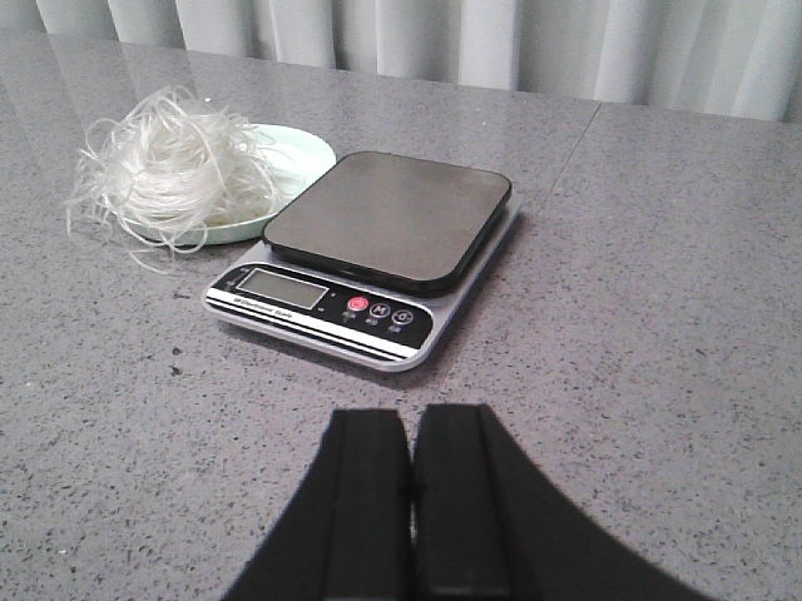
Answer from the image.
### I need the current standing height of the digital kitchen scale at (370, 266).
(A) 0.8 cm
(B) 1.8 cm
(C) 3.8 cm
(C) 3.8 cm

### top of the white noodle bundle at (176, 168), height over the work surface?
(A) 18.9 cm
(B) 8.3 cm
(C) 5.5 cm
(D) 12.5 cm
(B) 8.3 cm

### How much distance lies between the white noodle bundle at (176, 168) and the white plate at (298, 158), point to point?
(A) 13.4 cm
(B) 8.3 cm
(A) 13.4 cm

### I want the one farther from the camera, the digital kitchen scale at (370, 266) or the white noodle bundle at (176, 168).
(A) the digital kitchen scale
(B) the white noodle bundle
(B) the white noodle bundle

